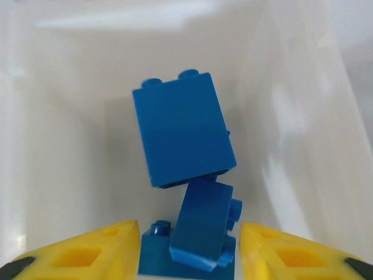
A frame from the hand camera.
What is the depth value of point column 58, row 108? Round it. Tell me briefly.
Roughly 11 centimetres.
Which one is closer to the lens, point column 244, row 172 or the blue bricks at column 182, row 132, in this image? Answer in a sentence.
The closer one is the blue bricks at column 182, row 132.
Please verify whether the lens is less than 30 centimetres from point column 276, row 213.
yes
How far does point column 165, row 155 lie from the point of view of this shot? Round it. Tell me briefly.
Somewhere near 9 centimetres.
